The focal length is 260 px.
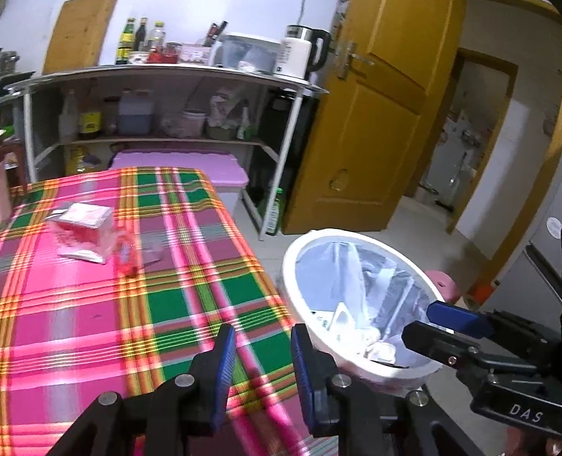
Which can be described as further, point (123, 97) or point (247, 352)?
point (123, 97)

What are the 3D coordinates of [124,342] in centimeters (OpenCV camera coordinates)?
(-12.5, 8.8, 16.3)

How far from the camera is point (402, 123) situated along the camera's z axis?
3.978ft

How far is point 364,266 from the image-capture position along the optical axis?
15.89 inches

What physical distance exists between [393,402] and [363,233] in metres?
1.600

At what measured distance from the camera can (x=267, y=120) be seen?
4.055 feet

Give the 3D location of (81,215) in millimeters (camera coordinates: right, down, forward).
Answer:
(-197, -20, 202)

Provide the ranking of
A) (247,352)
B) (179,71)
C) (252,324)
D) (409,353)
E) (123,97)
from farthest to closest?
(123,97) → (179,71) → (409,353) → (252,324) → (247,352)

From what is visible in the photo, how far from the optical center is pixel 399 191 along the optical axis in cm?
155.8

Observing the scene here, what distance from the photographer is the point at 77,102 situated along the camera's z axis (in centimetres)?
75.9

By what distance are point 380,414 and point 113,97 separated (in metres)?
1.291

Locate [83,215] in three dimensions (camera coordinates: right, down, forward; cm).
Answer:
(-19.4, -2.0, 20.2)

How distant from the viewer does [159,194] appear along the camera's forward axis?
364mm

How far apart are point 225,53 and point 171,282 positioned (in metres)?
1.045

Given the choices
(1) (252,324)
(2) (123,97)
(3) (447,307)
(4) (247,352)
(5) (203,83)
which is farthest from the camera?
(5) (203,83)

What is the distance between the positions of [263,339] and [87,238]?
198 mm

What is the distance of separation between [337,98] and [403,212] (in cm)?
156.7

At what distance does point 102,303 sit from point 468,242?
274.4cm

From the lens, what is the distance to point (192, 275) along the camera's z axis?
248 millimetres

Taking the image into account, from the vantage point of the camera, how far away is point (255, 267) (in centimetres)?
28.1

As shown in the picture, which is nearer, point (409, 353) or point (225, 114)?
point (409, 353)

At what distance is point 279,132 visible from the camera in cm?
121.4

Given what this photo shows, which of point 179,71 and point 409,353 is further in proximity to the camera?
point 179,71
